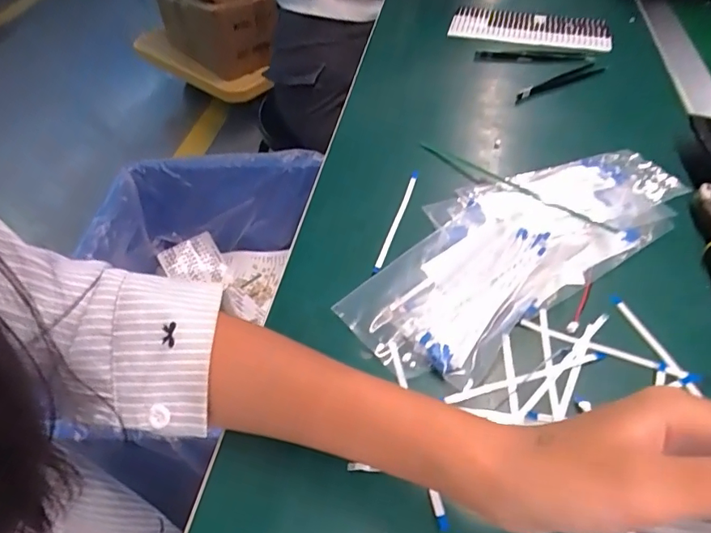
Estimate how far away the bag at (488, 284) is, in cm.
37.4
